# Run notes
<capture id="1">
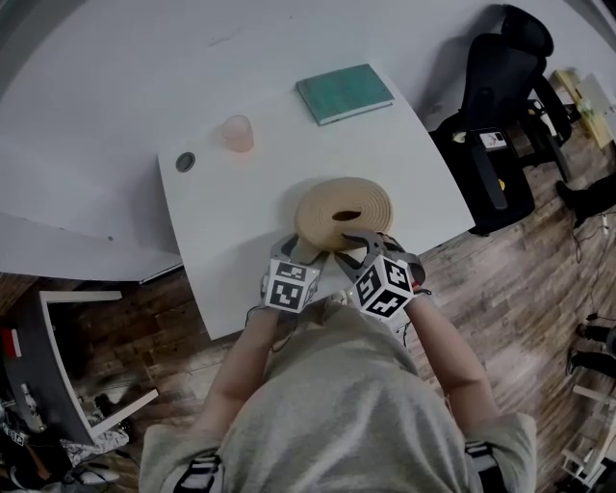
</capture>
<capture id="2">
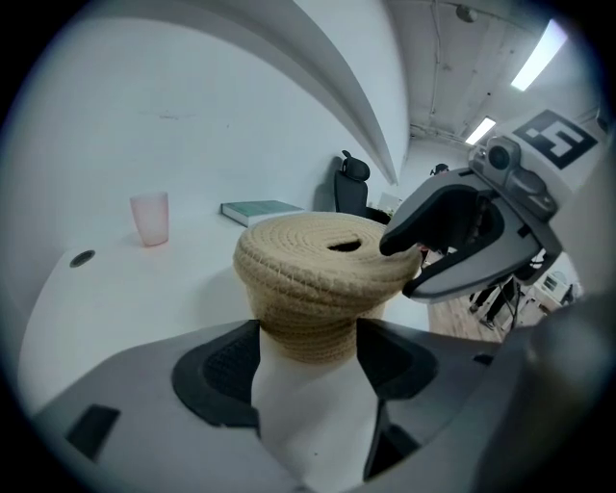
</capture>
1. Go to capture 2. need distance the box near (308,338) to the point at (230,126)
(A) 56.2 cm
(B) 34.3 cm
(A)
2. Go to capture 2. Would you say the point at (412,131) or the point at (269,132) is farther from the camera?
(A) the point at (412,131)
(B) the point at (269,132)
(A)
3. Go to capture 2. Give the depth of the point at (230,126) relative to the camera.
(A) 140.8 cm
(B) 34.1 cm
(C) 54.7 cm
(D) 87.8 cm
(B)
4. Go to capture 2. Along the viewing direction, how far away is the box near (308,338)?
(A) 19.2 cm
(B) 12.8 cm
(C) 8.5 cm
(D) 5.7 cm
(C)
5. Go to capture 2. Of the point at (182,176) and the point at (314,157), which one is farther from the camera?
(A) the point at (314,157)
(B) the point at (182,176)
(A)
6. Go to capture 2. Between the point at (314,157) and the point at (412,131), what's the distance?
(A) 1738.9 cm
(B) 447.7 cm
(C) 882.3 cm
(B)
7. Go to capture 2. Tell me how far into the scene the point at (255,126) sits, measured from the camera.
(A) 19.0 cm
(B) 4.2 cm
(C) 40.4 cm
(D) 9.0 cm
(C)
